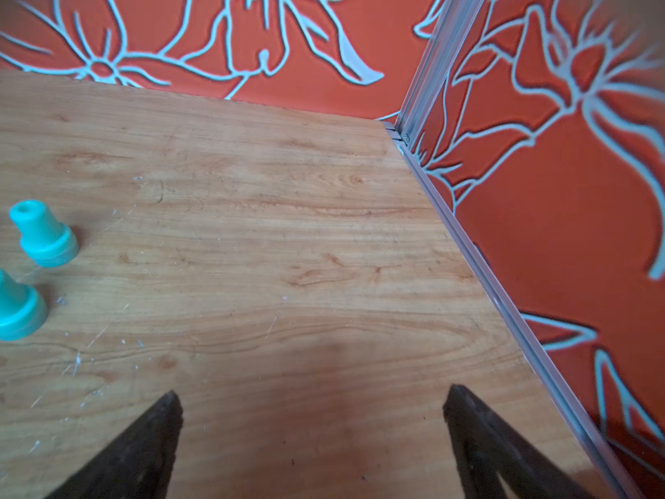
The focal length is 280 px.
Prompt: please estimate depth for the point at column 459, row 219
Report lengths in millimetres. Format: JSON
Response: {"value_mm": 417}

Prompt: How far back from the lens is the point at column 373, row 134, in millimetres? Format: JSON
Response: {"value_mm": 419}

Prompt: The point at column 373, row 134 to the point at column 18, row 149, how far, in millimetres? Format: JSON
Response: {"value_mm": 398}

